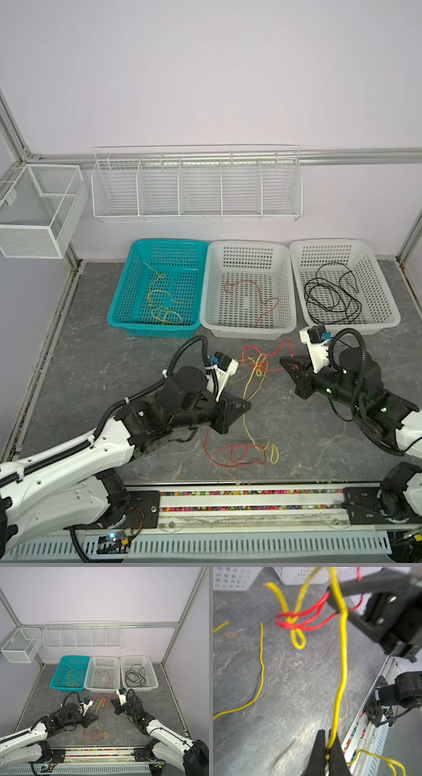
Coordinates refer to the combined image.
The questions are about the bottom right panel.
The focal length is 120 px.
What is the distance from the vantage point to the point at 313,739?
23.7cm

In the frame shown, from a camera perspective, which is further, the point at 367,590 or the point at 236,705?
the point at 236,705

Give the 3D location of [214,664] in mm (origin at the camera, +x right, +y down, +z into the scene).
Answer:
(-158, -10, 192)

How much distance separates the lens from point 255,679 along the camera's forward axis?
0.705 ft

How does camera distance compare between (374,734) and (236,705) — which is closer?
(236,705)

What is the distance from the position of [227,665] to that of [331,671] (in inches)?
8.74

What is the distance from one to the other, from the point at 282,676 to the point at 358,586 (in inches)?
7.60

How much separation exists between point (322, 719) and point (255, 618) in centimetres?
24.8

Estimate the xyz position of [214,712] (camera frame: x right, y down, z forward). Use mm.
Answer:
(-143, 53, 175)

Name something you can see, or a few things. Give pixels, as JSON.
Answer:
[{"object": "yellow cable", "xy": [343, 661]}, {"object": "red cable", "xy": [314, 609]}, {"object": "knot", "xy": [291, 621]}]

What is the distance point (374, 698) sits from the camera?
0.379 m

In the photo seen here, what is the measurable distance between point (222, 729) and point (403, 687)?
38.6 cm

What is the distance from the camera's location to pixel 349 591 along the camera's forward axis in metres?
0.113

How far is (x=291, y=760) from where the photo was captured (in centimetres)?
20.6

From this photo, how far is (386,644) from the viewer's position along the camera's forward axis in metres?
0.133

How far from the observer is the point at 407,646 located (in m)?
0.120

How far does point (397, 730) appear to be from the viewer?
1.336 feet
